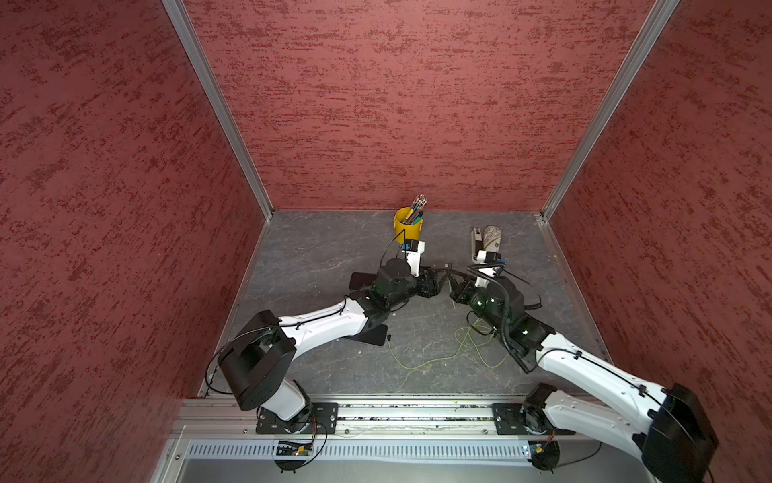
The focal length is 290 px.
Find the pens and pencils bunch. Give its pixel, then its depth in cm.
(414, 215), 105.1 cm
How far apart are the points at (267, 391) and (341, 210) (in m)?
0.881
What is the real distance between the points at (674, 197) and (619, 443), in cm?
57.7
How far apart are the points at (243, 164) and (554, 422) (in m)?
1.196
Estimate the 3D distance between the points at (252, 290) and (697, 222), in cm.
125.3
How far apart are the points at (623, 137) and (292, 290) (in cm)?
114.4
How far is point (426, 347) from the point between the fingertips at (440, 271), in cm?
25.2
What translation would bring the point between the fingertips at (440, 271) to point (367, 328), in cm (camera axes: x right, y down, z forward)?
-18.4, 10.2, -17.6
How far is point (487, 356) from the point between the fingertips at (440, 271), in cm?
30.9
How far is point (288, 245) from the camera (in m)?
1.125
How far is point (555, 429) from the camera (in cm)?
64.1
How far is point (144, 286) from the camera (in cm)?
65.3
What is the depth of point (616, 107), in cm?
89.0
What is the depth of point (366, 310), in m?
0.608
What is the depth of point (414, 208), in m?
1.043
